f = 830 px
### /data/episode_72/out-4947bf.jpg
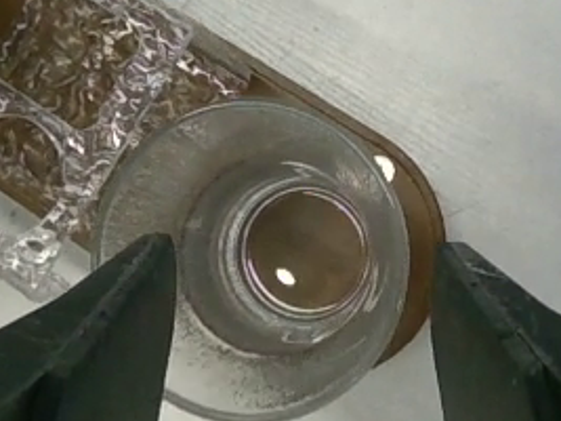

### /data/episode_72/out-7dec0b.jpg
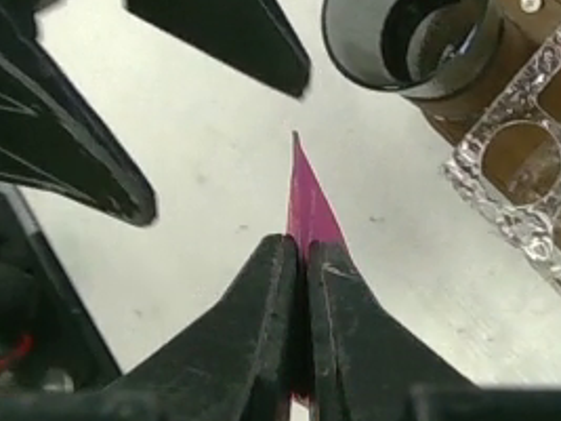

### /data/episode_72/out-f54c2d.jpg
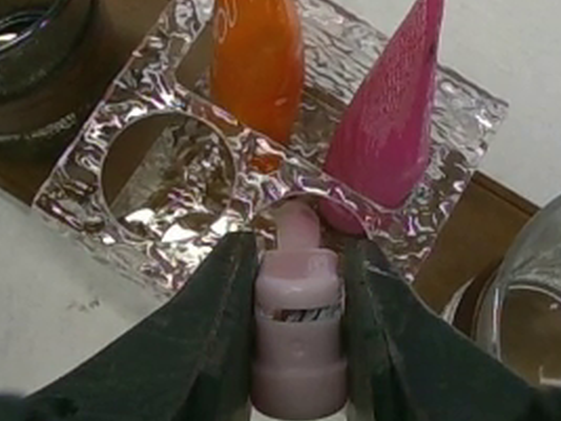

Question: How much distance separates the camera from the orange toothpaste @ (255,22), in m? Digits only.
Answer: 0.200

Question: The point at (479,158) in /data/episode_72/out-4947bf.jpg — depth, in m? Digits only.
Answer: 0.335

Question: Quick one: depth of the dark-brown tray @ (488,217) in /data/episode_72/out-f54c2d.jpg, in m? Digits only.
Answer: 0.311

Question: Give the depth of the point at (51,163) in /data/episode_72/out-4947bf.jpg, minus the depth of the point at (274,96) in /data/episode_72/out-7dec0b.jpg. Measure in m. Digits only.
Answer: -0.310

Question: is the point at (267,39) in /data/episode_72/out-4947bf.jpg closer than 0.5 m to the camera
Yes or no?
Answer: yes

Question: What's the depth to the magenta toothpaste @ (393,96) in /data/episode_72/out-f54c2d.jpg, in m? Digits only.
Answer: 0.183

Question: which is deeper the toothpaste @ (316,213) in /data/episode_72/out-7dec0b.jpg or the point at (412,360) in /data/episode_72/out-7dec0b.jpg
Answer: toothpaste @ (316,213) in /data/episode_72/out-7dec0b.jpg

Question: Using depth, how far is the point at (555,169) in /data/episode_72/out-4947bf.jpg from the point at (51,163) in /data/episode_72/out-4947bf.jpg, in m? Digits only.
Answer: 0.196

